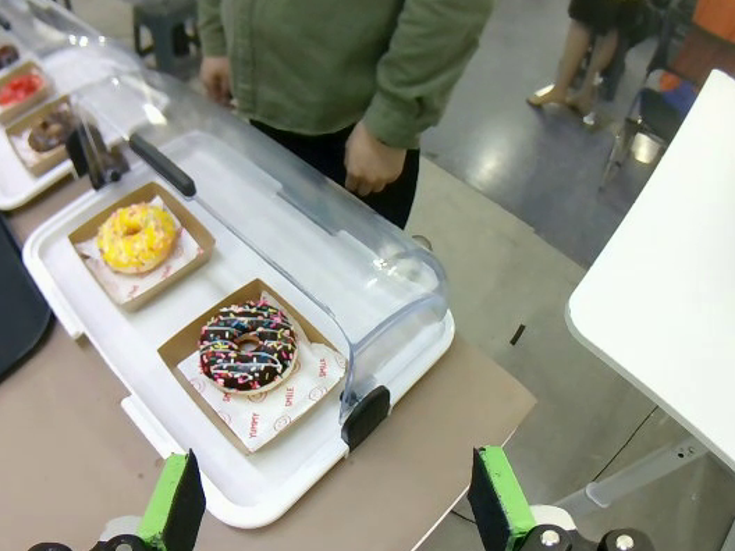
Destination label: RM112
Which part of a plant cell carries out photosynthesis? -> The chloroplast
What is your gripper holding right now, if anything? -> Your gripper isn't holding anything.
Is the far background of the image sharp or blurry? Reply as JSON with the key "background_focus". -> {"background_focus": "blurry"}
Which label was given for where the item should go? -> The item should go to RM112.
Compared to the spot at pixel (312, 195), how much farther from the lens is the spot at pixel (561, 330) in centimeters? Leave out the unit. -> 119.3
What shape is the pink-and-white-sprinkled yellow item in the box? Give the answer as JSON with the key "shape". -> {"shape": "ring"}
